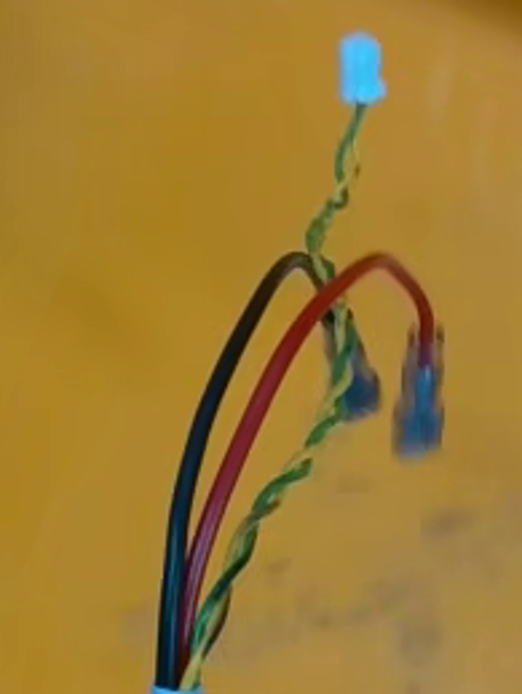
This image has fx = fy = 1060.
depth to the surface at (1,365):
222 millimetres
range to the surface at (258,673):
242 millimetres
the surface at (12,566) range from camera:
232 millimetres
camera depth of the surface at (252,483):
231 millimetres
the surface at (357,397) depth estimate:
229 millimetres
3D distance between the surface at (62,668) and the surface at (258,673):
45 millimetres
